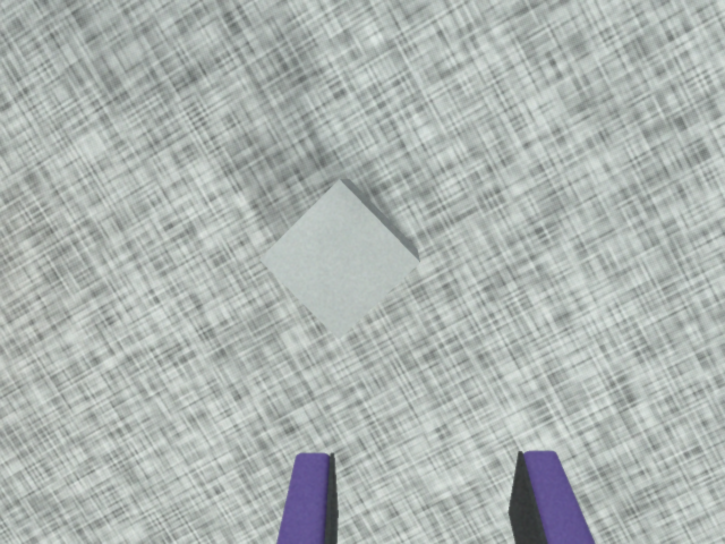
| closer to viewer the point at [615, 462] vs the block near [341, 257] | block near [341, 257] |
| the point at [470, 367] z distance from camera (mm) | 236 |
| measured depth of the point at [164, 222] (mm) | 235 |
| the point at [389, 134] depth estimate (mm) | 225 |
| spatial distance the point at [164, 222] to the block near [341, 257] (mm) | 81 |
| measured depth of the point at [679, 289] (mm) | 226 |
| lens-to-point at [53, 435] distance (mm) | 252 |
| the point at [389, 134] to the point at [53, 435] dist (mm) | 182 |
